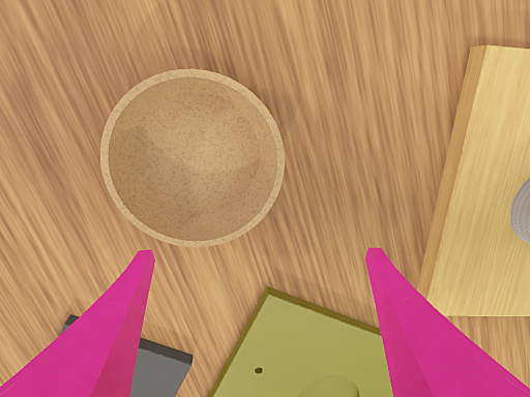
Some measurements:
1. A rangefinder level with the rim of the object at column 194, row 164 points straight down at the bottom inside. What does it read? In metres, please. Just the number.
0.024
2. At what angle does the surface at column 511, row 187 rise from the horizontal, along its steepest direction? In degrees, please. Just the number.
1
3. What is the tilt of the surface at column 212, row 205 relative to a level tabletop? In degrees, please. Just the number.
0
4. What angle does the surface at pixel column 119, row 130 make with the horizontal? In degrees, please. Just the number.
77
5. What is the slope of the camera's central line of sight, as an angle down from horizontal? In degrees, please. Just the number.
71
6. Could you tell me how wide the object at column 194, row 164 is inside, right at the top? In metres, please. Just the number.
0.087
